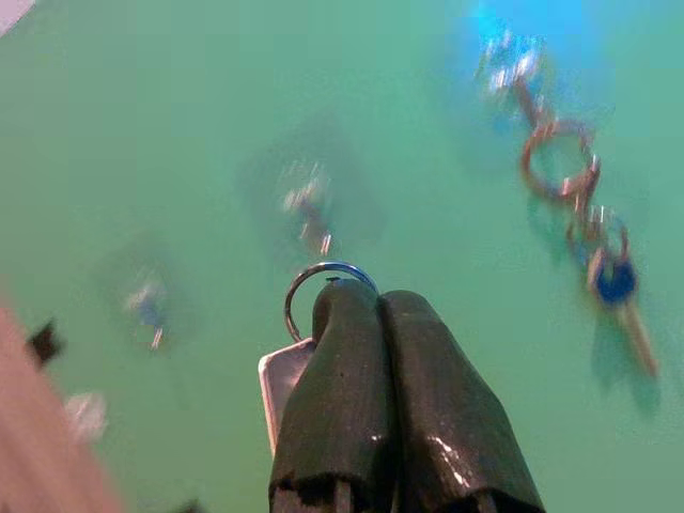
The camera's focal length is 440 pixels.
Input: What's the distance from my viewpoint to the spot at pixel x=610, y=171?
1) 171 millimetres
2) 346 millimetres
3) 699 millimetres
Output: 1) 171 millimetres
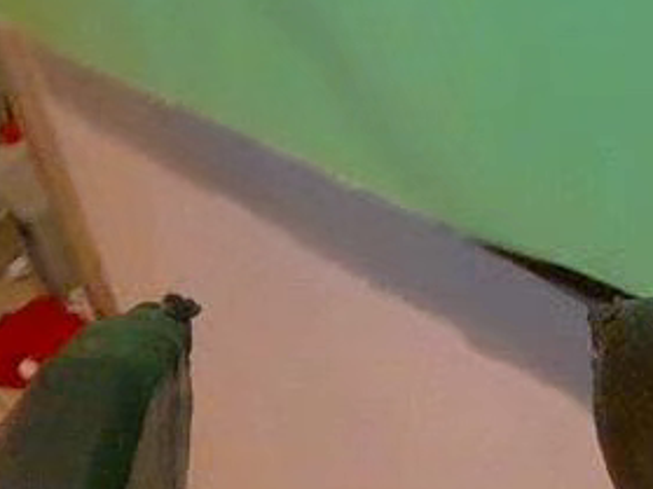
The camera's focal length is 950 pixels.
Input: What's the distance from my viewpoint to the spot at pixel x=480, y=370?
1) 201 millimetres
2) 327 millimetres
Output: 2) 327 millimetres
